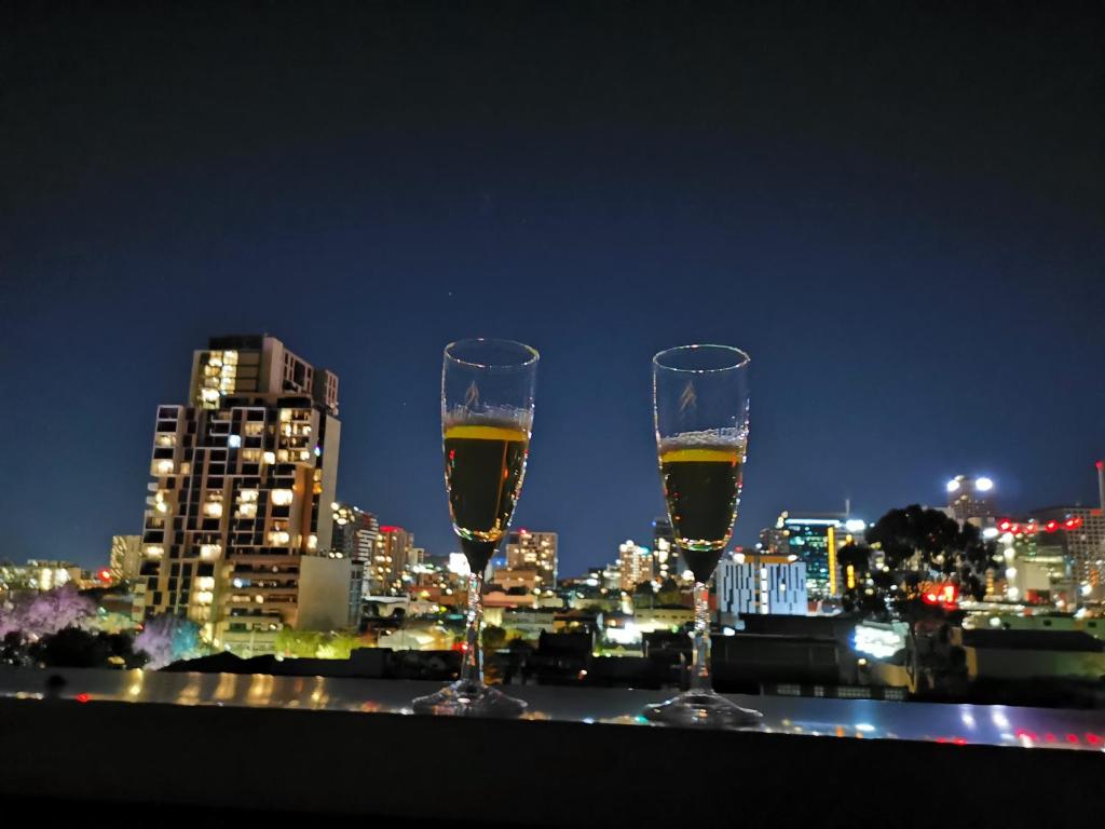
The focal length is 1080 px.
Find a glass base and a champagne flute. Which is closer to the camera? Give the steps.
Glass base: at (701, 711), depth ~ 50.2 cm
Champagne flute: at (700, 498), depth ~ 62.6 cm
Compare the depths: 50.2 < 62.6
Closer: glass base
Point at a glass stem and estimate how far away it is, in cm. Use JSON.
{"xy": [700, 639], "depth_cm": 58.2}
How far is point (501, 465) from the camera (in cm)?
63.3
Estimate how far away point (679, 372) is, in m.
0.65
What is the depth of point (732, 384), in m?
0.65
